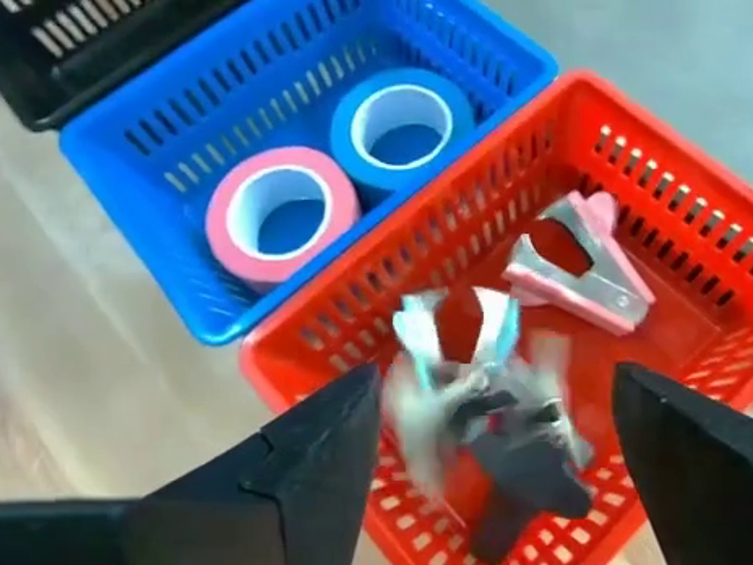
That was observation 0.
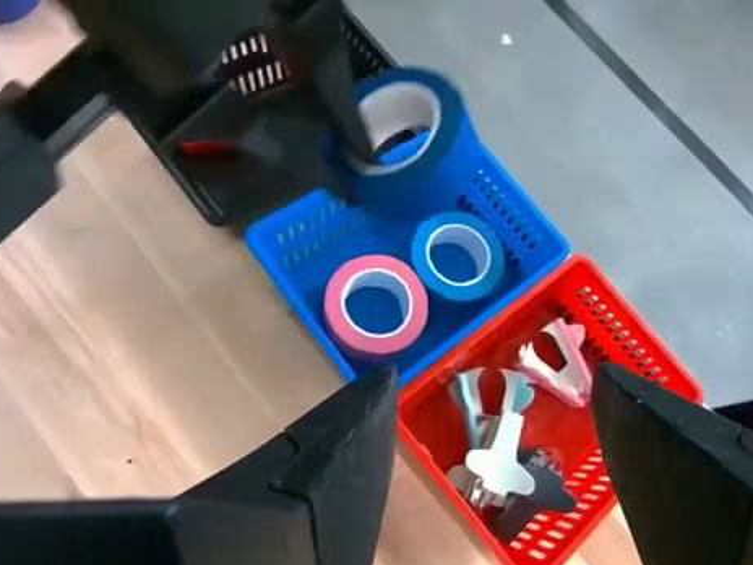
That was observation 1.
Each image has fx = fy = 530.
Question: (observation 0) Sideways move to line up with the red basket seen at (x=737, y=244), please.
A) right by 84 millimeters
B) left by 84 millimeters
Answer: A

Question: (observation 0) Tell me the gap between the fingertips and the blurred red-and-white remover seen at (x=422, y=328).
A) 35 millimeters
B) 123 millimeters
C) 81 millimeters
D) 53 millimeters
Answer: C

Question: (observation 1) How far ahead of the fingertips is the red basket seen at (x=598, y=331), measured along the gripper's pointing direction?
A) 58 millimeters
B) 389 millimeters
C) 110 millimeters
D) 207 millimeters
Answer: D

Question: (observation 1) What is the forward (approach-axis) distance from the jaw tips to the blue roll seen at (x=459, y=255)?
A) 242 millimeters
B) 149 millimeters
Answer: A

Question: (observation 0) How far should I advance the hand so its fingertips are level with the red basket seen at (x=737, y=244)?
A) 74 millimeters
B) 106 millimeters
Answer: A

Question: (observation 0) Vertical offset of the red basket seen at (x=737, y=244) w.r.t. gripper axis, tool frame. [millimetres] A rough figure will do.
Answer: up by 10 millimeters

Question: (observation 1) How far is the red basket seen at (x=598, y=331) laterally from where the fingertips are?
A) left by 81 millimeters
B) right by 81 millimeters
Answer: B

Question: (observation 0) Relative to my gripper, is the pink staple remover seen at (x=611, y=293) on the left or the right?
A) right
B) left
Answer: A

